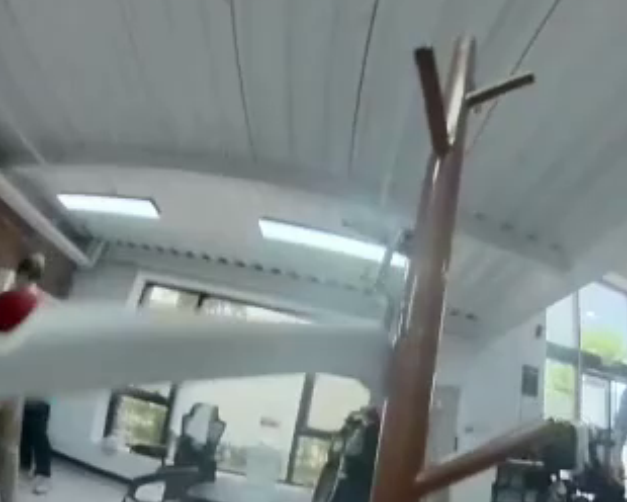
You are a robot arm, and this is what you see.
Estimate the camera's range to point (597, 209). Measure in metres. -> Roughly 1.535 metres
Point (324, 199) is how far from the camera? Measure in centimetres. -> Roughly 228.9 centimetres
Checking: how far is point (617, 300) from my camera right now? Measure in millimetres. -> Roughly 3376 millimetres
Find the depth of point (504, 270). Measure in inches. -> Roughly 94.6 inches
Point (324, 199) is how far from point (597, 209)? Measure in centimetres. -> Roughly 189.4 centimetres
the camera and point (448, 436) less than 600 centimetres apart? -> Yep
